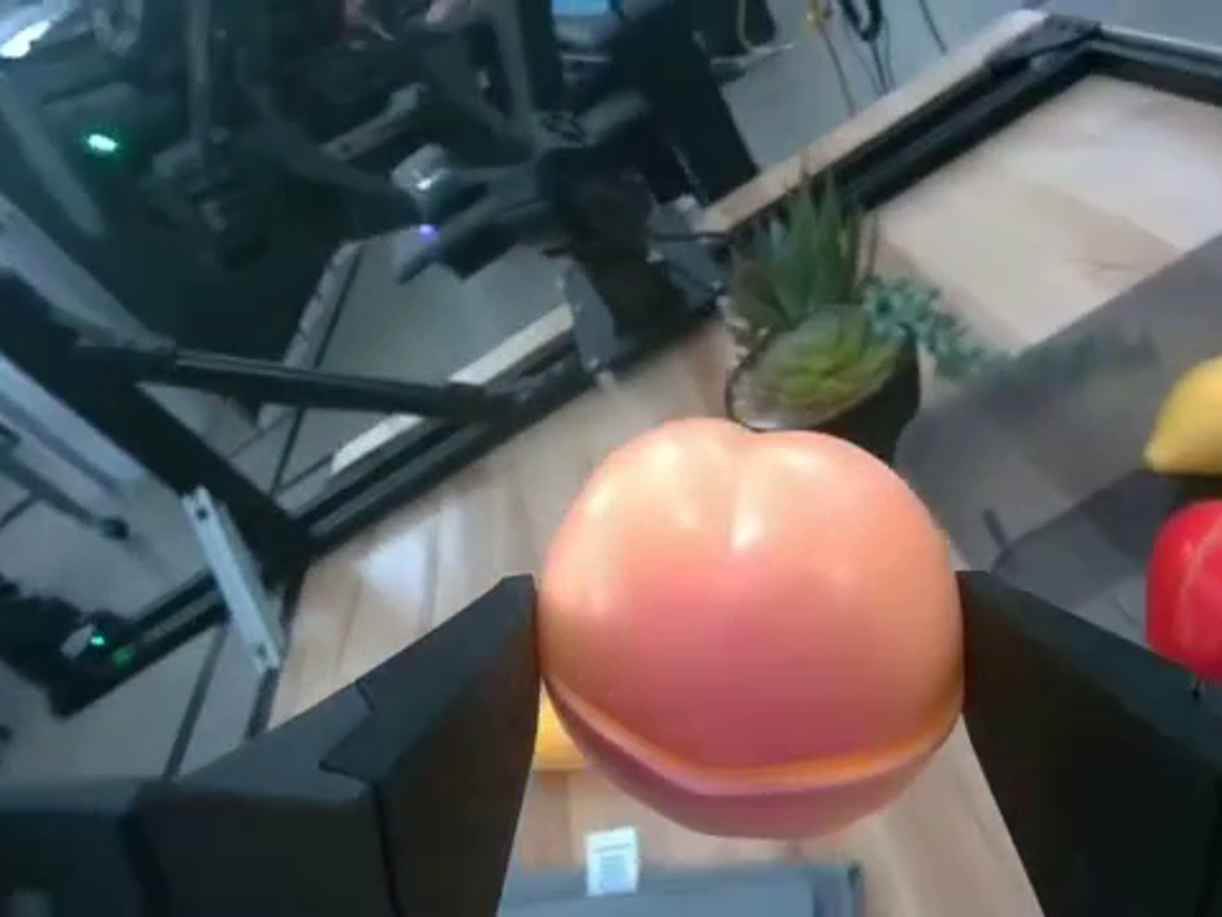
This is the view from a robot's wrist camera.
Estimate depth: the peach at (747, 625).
I'd say 8.5 centimeters.
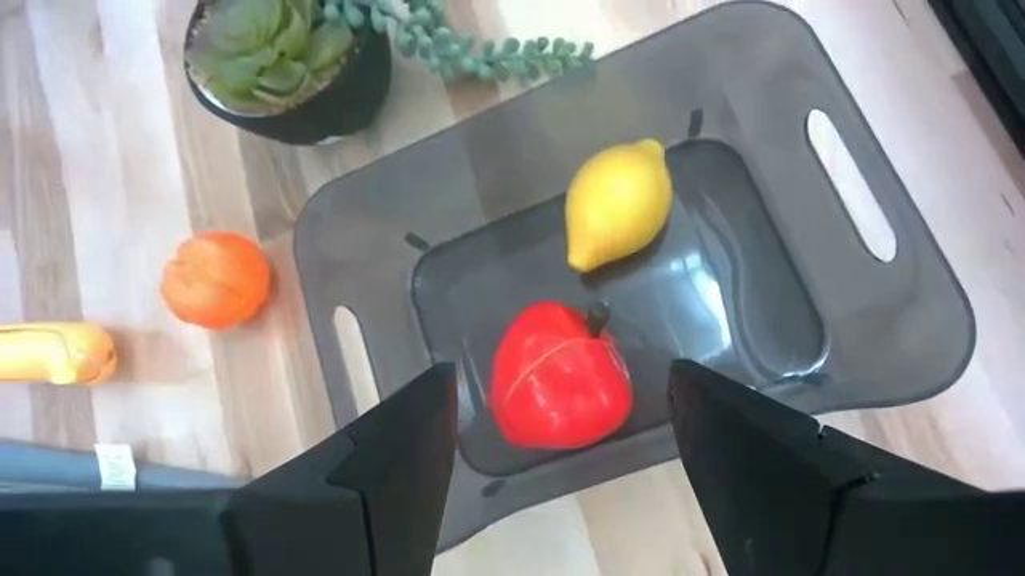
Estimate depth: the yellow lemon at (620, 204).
I'd say 21.2 centimeters.
